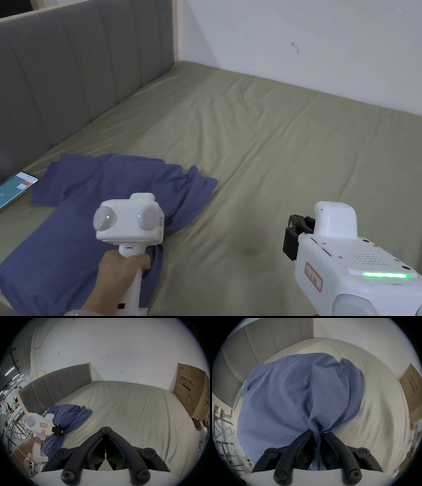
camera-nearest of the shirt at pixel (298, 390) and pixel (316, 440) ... pixel (316, 440)
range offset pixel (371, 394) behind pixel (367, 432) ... 4.0cm
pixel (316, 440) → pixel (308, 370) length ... 13.3cm
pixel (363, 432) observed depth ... 9.9cm
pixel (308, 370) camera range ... 12.0cm
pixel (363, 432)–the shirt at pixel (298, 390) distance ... 16.4cm
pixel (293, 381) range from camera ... 12.0cm
